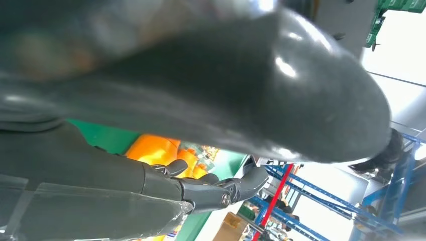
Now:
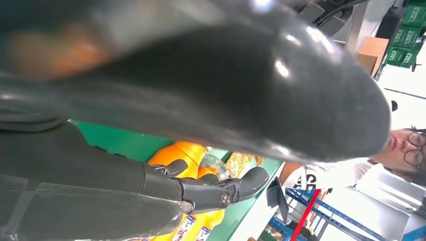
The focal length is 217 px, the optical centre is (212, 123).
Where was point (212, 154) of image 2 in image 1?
hidden
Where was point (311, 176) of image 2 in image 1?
hidden
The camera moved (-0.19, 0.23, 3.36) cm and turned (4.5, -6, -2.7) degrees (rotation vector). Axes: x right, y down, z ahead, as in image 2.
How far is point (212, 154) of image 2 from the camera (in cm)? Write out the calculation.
Same point in image 1: hidden, so can't triangulate
Depth ≈ 47.3 cm
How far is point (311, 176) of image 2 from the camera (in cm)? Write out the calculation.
Same point in image 1: hidden, so can't triangulate
Depth ≈ 98.8 cm
